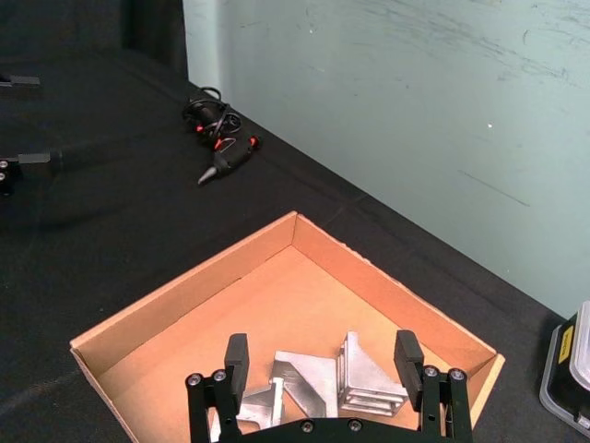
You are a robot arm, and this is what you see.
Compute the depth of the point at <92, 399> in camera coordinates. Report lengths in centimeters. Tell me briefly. The point at <92, 399> lies at roughly 22.6 centimeters from the camera.
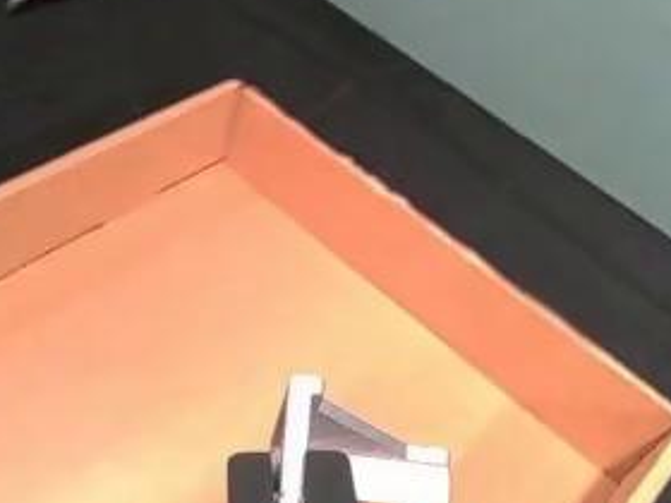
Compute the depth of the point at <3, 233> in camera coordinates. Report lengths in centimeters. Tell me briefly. The point at <3, 233> lies at roughly 29.9 centimeters from the camera.
